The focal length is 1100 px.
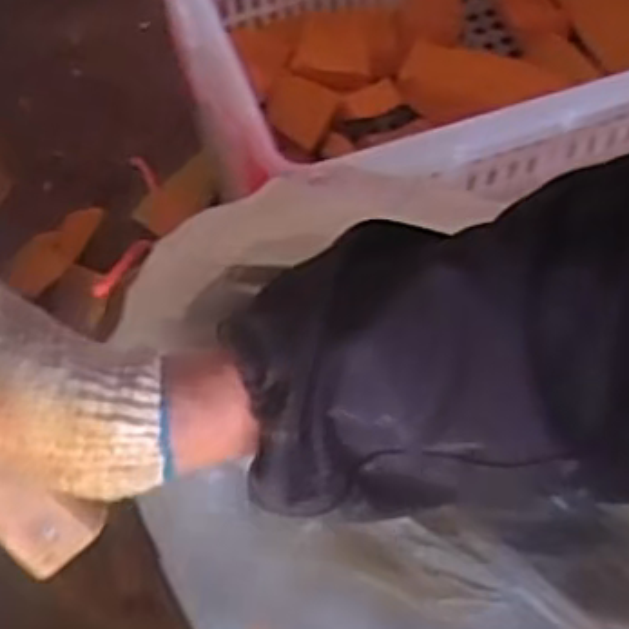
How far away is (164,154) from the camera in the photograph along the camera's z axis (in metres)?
1.066

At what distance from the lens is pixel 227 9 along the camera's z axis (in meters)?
1.057

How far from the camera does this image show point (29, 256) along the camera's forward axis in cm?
101.1

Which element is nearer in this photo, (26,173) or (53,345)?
(53,345)

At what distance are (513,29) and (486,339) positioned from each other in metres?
0.773

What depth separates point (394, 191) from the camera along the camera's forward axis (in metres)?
0.536

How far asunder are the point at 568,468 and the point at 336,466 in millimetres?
82

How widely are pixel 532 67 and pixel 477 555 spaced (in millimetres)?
716

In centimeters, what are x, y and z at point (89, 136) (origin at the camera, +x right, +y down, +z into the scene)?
(-22.2, -17.6, 106.8)

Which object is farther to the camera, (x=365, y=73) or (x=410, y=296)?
(x=365, y=73)

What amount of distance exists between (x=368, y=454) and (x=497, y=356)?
62 millimetres

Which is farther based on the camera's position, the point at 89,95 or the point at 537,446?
the point at 89,95

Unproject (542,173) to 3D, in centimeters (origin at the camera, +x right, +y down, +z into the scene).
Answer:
(17.4, -10.9, 83.7)

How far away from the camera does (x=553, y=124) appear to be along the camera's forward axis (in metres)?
0.751

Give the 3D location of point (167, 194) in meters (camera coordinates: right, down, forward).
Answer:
(-0.143, -0.117, 1.055)

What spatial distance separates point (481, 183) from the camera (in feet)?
2.702

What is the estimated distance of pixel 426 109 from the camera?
1.040m

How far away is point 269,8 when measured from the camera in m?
1.072

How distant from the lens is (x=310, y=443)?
0.381 m

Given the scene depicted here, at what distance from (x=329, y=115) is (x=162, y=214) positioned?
191 millimetres

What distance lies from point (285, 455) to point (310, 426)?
0.043ft
